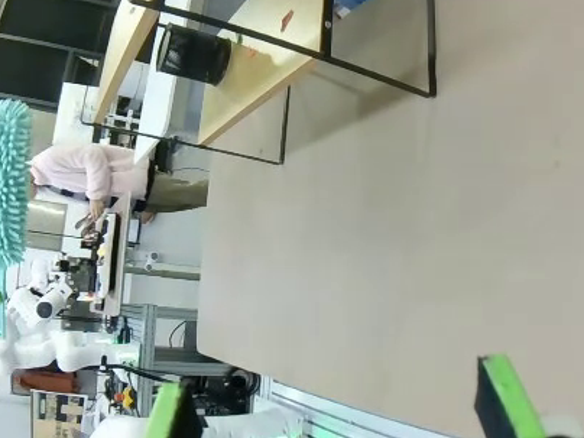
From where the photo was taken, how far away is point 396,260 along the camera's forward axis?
2.031 feet

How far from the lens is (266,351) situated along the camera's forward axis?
0.893m

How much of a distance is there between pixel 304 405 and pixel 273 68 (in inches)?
27.74

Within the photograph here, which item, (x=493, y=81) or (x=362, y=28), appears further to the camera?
(x=362, y=28)

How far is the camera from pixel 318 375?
735 mm

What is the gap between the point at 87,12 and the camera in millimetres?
5600

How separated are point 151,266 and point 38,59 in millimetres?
4012

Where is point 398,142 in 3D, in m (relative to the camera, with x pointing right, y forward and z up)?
(0.134, 0.646, 0.097)

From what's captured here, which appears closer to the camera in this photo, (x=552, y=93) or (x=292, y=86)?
(x=552, y=93)

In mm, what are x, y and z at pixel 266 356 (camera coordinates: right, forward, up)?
(-46, 891, -241)

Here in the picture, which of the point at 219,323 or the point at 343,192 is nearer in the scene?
the point at 343,192

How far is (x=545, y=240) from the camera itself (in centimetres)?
43.0

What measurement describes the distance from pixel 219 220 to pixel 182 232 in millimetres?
2884

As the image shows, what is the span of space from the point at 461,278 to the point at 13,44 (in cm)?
618.9

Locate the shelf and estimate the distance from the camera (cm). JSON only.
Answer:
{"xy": [246, 52], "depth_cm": 72.0}

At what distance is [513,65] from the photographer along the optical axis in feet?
1.590

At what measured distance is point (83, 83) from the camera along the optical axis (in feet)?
18.642

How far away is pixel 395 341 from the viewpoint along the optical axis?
0.599m
